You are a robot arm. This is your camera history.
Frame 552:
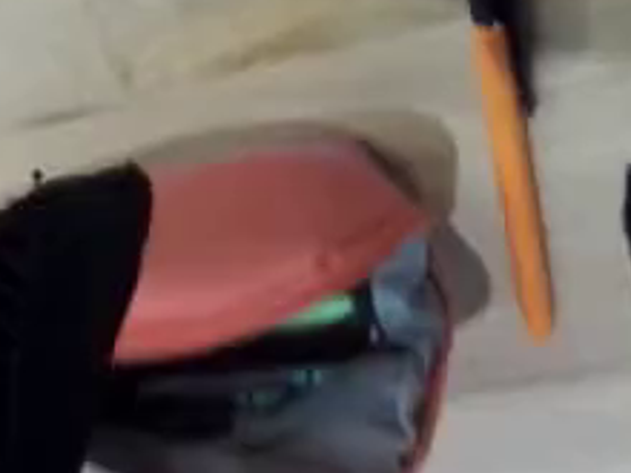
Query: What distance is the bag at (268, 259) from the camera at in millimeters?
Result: 286 mm.
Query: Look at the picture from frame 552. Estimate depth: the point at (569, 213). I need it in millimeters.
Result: 339 mm.
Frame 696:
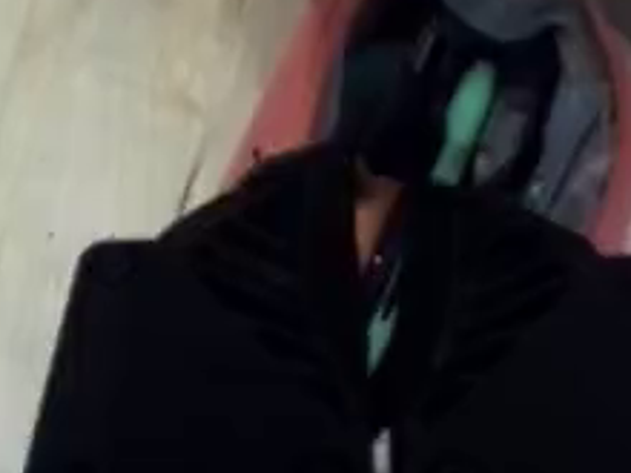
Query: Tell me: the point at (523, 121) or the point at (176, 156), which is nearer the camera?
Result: The point at (523, 121).
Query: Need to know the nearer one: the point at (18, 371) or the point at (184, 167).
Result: The point at (184, 167).
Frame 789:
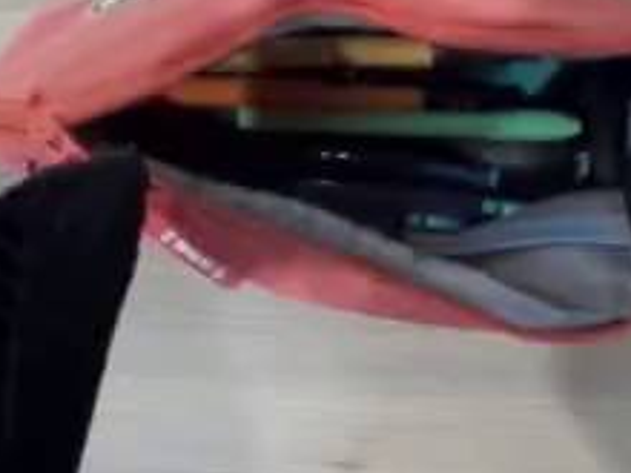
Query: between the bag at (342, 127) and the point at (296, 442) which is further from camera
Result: The point at (296, 442).
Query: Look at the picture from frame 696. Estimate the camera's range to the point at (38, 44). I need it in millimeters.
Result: 334 mm.
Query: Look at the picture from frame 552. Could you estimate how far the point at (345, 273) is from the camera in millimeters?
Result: 283 mm.
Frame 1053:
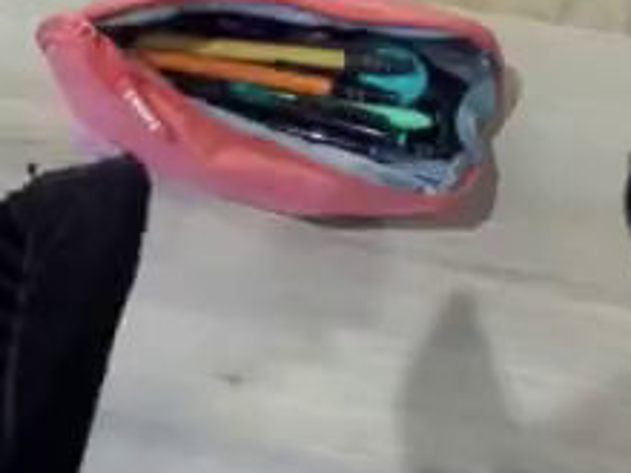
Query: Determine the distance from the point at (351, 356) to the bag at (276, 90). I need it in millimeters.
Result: 137 mm.
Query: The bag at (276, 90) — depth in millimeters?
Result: 518 mm.
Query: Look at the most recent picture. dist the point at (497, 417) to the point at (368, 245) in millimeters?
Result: 104 mm.
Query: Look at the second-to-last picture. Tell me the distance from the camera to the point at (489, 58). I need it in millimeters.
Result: 326 mm.
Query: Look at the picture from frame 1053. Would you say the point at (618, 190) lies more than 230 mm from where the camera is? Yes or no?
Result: Yes.
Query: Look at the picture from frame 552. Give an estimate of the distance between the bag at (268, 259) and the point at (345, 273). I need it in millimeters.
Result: 21 mm.
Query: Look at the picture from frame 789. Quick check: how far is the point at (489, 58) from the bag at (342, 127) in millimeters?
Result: 52 mm.
